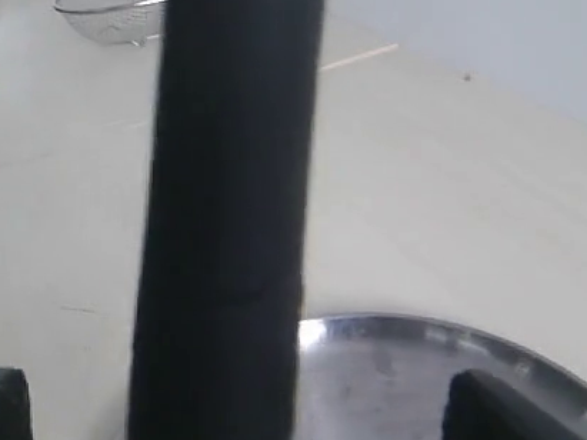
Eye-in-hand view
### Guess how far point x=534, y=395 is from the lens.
363 millimeters

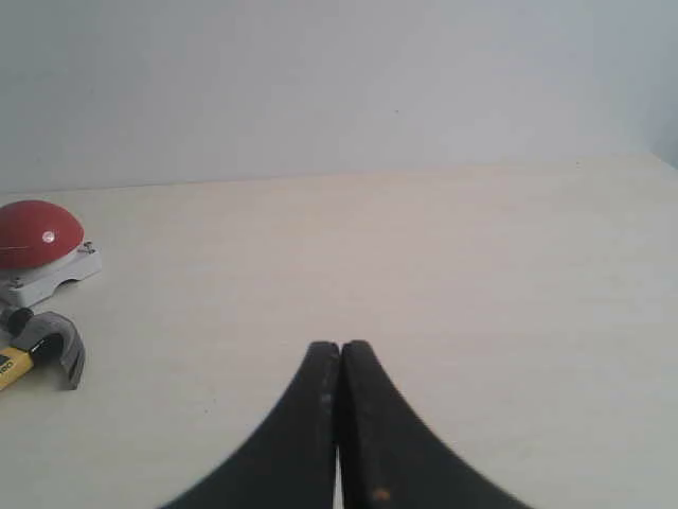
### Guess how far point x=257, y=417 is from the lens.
355 millimeters

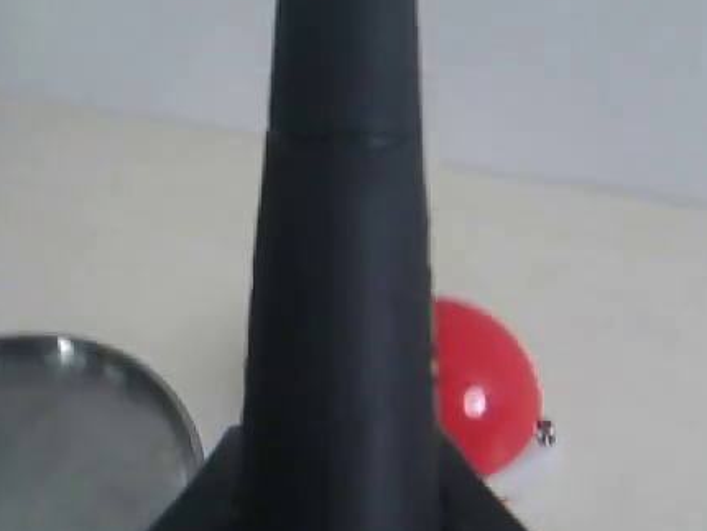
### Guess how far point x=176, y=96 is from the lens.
612 millimeters

